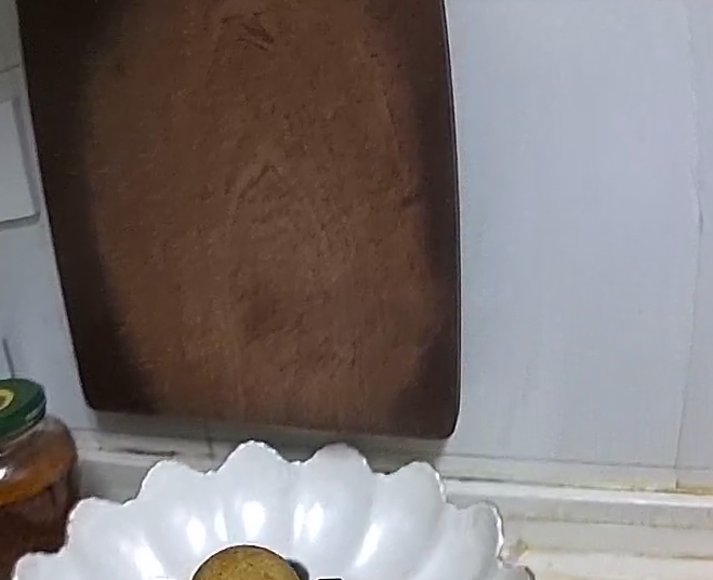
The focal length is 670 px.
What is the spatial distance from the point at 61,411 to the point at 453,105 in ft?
1.286

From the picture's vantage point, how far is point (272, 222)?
38.7 cm

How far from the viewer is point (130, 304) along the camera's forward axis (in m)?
0.425

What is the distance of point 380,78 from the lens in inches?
13.70

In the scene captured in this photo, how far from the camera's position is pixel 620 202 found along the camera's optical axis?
1.207 ft

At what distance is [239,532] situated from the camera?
42.0cm

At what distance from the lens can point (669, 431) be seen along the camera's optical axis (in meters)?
0.400

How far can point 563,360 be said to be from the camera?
1.326ft

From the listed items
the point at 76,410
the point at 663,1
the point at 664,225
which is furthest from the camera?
the point at 76,410

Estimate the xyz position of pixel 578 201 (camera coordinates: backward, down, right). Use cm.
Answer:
(-37.4, -5.5, 12.9)

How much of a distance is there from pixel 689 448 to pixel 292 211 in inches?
11.70

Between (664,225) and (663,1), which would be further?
(664,225)

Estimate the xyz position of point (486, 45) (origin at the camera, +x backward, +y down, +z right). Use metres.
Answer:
(-0.358, -0.140, 0.076)

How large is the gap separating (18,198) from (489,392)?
35.8cm

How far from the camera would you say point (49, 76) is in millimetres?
389

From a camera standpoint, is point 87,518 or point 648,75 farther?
point 87,518

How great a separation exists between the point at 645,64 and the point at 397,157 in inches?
6.12

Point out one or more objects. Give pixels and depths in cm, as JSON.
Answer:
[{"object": "bowl", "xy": [408, 541], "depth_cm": 40.0}]
